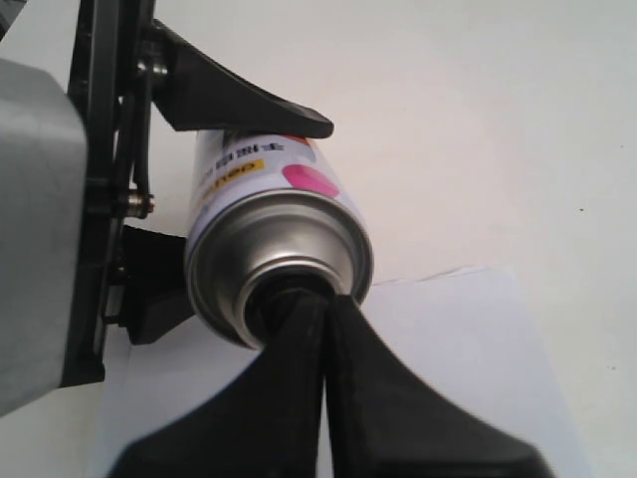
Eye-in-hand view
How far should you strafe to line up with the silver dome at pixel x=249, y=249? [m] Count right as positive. -0.020
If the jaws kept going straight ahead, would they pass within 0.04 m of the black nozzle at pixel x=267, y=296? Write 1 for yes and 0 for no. 1
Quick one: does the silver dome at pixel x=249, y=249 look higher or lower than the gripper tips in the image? higher
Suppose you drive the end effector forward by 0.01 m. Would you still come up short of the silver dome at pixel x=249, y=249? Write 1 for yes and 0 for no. 1
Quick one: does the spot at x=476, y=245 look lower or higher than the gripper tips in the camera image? higher
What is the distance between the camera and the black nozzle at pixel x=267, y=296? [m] 0.132
